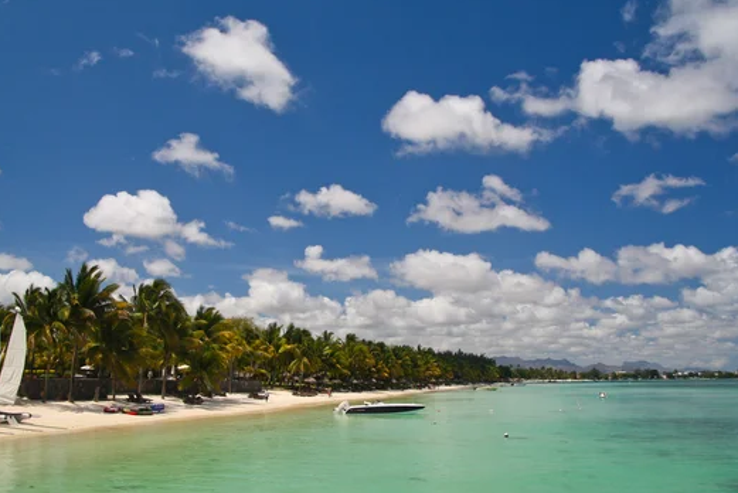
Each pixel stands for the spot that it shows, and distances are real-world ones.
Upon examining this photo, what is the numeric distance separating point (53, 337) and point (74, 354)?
201 centimetres

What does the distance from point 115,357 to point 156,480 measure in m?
24.8

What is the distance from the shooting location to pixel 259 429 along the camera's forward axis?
41.7 m

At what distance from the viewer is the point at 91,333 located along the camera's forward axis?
4455cm

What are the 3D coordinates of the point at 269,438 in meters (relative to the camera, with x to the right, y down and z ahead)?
(-5.55, 10.72, 36.76)

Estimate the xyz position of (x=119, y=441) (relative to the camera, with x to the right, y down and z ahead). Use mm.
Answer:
(-12493, 9756, 32750)

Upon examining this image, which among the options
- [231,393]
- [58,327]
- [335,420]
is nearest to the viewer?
[58,327]

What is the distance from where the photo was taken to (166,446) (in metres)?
31.2

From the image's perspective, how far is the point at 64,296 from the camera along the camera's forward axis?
43463 millimetres

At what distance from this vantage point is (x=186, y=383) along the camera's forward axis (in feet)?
187

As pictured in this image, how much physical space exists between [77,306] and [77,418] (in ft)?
24.6

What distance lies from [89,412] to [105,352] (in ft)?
14.2

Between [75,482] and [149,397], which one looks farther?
[149,397]

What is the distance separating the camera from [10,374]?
33.8m

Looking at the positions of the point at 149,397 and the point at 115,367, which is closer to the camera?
the point at 115,367

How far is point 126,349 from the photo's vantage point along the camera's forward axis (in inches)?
1792

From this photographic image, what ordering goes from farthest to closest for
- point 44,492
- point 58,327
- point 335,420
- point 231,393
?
point 231,393 > point 335,420 > point 58,327 > point 44,492

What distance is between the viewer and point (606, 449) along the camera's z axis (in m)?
35.7

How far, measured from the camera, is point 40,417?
125 ft

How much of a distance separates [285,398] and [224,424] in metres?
32.2

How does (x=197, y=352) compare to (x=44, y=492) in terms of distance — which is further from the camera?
(x=197, y=352)

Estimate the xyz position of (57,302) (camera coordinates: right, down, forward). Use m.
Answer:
(-20.65, 3.71, 43.02)

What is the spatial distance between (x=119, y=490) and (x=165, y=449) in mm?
9941
